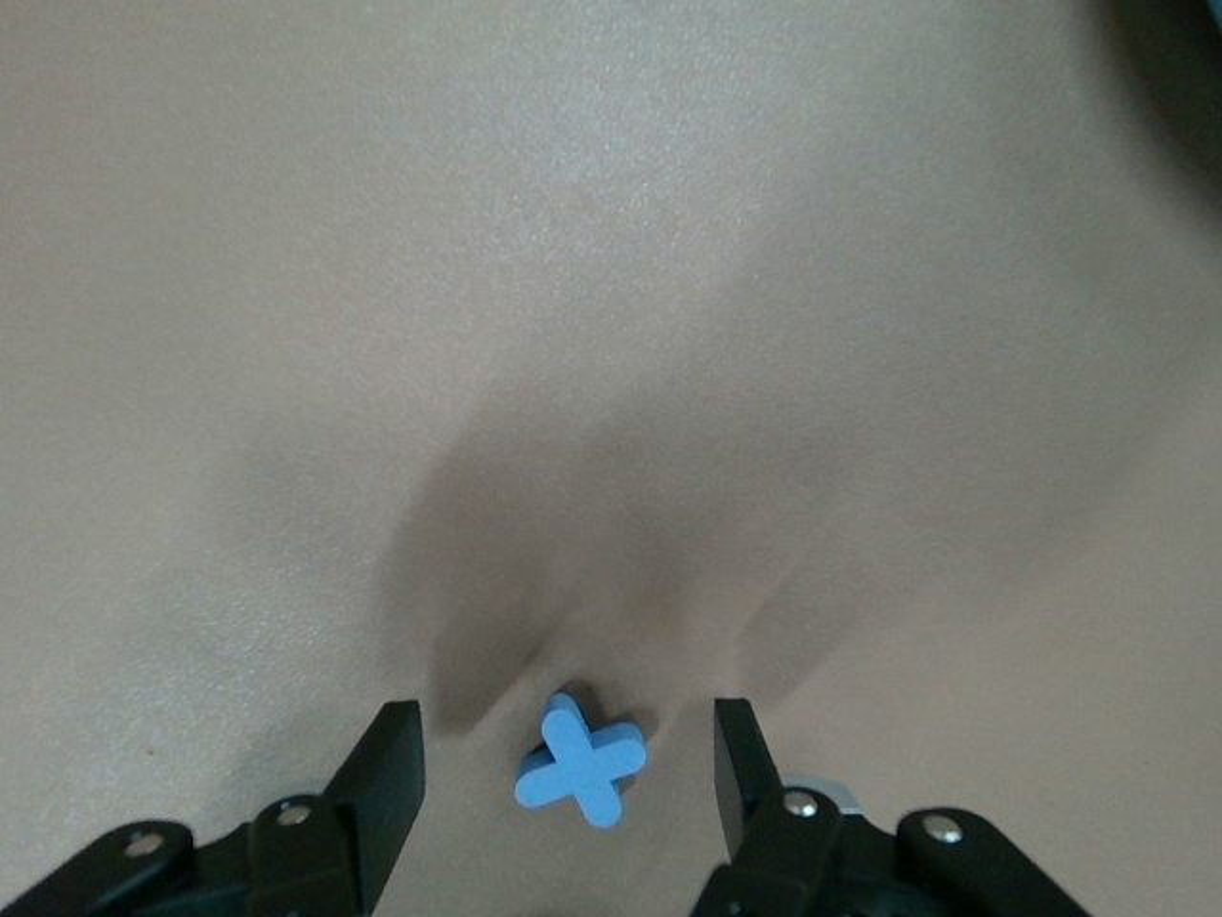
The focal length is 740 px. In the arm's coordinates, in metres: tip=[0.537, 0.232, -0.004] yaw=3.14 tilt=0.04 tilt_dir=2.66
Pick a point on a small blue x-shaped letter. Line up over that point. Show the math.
Small blue x-shaped letter: pixel (583, 763)
Where the gripper would land: (566, 730)
Offset right in the image ≈ 0.003 m
Offset up in the image ≈ -0.005 m
Image right, in the arm's axes = (cos(yaw), sin(yaw)) = (cos(3.14), sin(3.14)) = (-1.000, 0.002)
Image up, in the arm's axes = (-sin(yaw), cos(yaw)) = (-0.002, -1.000)
Move = offset right · image right + offset up · image up = 0.003 · (-1.000, 0.002) + (-0.005) · (-0.002, -1.000) = (-0.003, 0.005) m
Target = tip + move = (0.537, 0.232) + (-0.003, 0.005) = (0.534, 0.237) m
Distance to move = √((-0.003)² + 0.005²) = 0.006 m
Lined up already (within 0.02 m)? 0.006 < 0.02, so yes
